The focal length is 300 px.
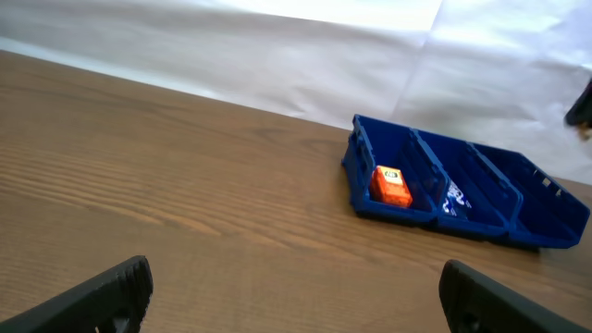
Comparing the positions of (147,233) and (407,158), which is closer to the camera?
(147,233)

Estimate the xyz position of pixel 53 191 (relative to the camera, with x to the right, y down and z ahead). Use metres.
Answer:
(-0.253, 0.025, 0.318)

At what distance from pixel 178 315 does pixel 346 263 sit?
175 millimetres

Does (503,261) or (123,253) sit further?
(503,261)

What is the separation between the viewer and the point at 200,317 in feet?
0.797

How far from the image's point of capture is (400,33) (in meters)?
0.510

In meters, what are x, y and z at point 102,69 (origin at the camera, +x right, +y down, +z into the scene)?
(-0.370, -0.193, 0.588)

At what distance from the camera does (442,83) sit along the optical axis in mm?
552

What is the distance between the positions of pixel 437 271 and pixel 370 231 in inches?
3.43

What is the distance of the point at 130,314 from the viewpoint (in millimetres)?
90

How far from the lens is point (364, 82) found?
1.835 ft

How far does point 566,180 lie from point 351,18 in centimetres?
59.9

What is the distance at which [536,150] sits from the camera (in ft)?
2.022

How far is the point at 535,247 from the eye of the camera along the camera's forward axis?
0.430 meters

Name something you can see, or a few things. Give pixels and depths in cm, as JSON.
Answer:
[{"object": "white sheet", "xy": [277, 46], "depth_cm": 53.7}, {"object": "tray", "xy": [546, 200], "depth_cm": 42.6}]

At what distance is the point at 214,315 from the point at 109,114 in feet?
1.244

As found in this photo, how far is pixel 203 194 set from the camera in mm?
366

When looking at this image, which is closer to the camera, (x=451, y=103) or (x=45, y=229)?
(x=45, y=229)
